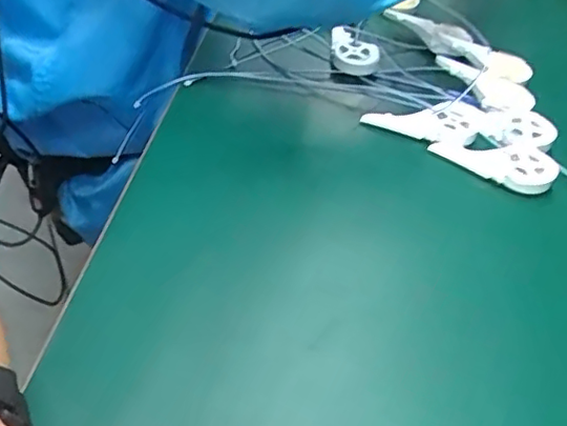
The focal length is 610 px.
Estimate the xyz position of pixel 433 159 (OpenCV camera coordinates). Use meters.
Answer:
(0.124, -0.044, 0.513)

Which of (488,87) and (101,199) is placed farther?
(101,199)

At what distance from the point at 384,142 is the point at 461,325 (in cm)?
16.7

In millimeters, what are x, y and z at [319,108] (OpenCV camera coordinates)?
(33, -95, 566)

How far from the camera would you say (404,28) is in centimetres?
64.6

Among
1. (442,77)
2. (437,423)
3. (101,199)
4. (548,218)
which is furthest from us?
(101,199)

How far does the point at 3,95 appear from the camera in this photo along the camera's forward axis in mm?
646

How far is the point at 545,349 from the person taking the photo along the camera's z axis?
0.50 metres

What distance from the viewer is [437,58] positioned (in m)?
0.59

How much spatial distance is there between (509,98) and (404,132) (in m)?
0.10

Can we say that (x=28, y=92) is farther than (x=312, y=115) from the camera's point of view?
Yes

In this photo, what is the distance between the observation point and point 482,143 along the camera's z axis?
1.661 feet

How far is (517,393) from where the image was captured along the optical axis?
50.2cm

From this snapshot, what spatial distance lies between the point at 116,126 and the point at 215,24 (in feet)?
0.59

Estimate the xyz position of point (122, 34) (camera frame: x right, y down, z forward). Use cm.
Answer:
(-15.5, -17.2, 59.0)

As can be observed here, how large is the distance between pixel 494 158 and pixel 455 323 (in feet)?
0.47

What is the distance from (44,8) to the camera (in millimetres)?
601

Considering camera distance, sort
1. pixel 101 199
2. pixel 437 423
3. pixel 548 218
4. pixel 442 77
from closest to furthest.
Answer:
pixel 548 218, pixel 437 423, pixel 442 77, pixel 101 199

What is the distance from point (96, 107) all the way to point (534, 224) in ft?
1.48

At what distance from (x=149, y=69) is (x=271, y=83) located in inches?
4.93

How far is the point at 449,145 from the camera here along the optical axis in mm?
510

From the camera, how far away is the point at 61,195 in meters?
0.76

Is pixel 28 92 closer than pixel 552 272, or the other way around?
pixel 552 272
